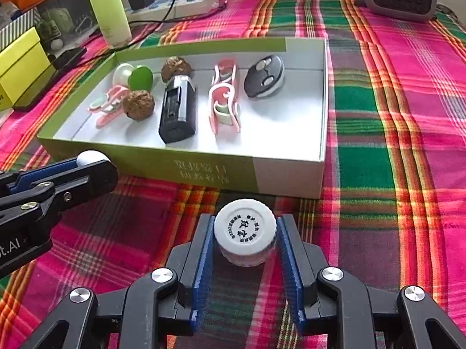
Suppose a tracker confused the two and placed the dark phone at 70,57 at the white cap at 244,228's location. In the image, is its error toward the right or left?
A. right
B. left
A
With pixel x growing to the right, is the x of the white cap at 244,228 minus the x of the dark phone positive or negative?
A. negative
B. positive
B
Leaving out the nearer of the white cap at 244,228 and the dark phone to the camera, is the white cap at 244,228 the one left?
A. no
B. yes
A
